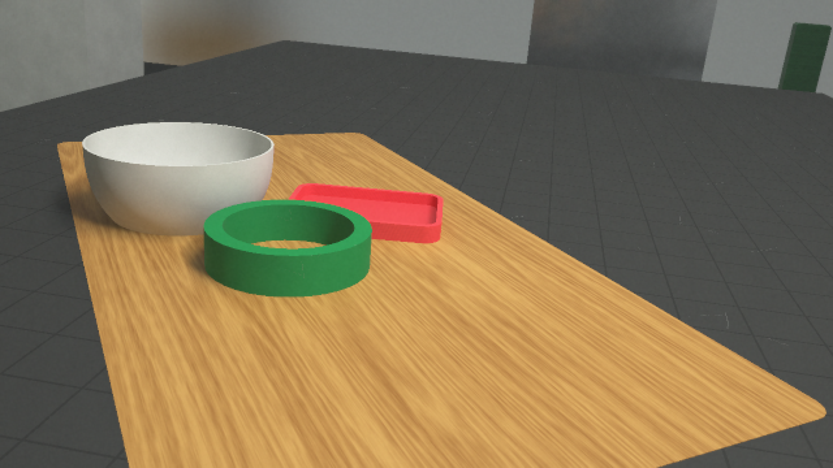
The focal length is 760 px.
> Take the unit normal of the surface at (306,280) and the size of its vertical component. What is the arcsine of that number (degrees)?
0 deg.
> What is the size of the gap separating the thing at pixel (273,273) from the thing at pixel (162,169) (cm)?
0.7 centimeters.
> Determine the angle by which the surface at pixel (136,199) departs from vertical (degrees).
12 deg.
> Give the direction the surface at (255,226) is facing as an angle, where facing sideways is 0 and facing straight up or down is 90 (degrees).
0 deg.
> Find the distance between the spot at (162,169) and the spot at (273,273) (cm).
10.6 centimeters.
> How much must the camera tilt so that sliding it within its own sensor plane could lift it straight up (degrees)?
20 deg.
